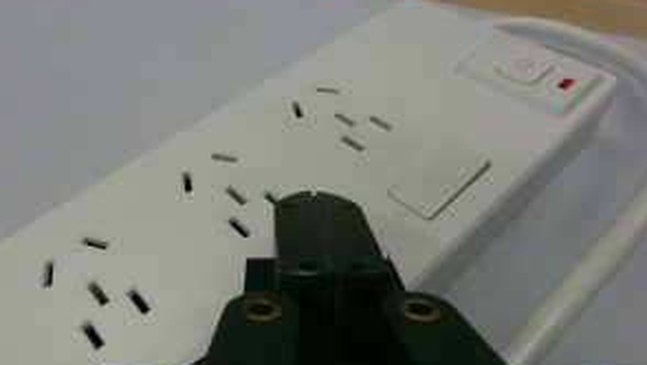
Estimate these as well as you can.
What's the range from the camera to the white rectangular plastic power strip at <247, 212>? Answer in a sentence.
In this image, the depth of the white rectangular plastic power strip at <247, 212> is roughly 0.126 m.
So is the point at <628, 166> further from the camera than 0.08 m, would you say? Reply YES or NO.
YES
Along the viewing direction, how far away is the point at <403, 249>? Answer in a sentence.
Along the camera's viewing axis, the point at <403, 249> is 0.119 m out.
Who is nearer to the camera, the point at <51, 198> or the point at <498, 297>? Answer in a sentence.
Comparing the point at <51, 198> and the point at <498, 297>, the smaller distance from the camera belongs to the point at <498, 297>.
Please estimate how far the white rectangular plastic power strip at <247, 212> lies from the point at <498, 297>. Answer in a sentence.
The distance of the white rectangular plastic power strip at <247, 212> from the point at <498, 297> is about 0.075 m.
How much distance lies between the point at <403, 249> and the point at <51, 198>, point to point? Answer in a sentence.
The point at <403, 249> and the point at <51, 198> sit about 0.124 m from each other.
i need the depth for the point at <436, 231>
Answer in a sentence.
The photo places the point at <436, 231> at a depth of 0.123 m.
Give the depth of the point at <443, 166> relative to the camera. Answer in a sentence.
Relative to the camera, the point at <443, 166> sits at a depth of 0.137 m.
